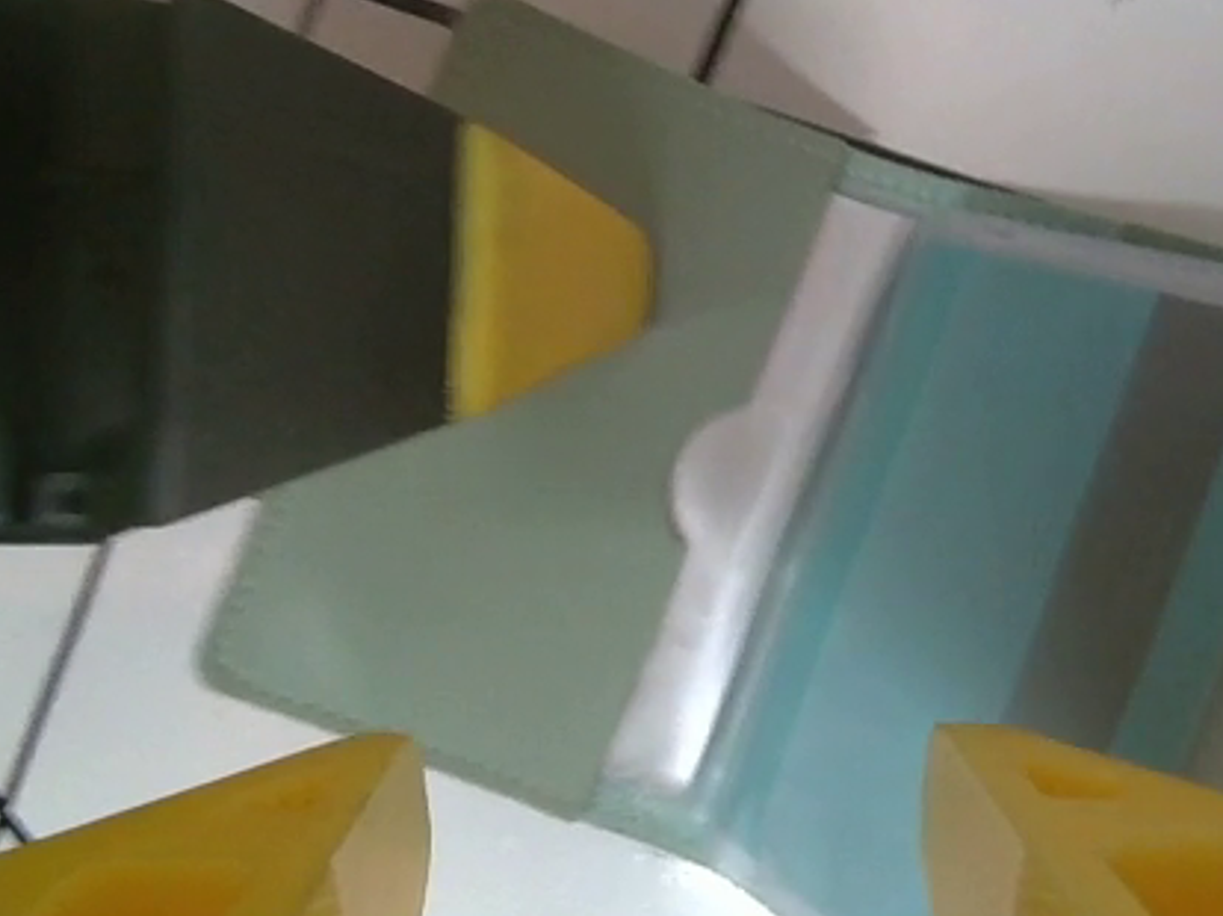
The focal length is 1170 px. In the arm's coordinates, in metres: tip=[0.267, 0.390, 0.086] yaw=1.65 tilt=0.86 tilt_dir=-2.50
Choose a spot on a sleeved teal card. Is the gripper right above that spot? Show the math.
Sleeved teal card: at (976, 524)
Spot straight below the gripper: (967, 723)
Error right in the picture ~ 0.006 m
Error up in the picture ~ 0.025 m
Picture right, in the arm's axes = (cos(yaw), sin(yaw)) = (cos(1.65), sin(1.65)) = (-0.079, 0.997)
Picture up, in the arm's axes = (-sin(yaw), cos(yaw)) = (-0.997, -0.079)
Move = error right * picture right + error up * picture up = 0.006 * (-0.079, 0.997) + 0.025 * (-0.997, -0.079) = (-0.025, 0.004) m
Target = tip + move = (0.267, 0.390) + (-0.025, 0.004) = (0.242, 0.394) m
Length of the move = sqrt((-0.025)**2 + 0.004**2) = 0.025 m
Lined up (within 0.02 m)? 0.025 >= 0.02, so no
